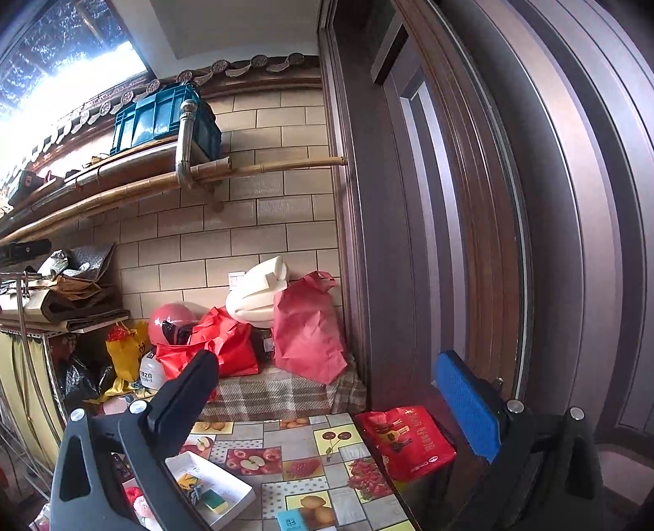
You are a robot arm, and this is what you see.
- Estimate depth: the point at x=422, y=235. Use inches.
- Roughly 31.7 in from the viewpoint.
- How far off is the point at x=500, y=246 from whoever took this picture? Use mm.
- The depth is 308 mm.
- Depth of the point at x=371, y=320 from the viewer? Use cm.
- About 86.4 cm.
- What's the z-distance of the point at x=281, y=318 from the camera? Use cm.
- That's 85.2 cm.
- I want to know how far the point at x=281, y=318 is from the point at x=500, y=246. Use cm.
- Around 70.7 cm, point to point.
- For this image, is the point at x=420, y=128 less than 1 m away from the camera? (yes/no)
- Yes
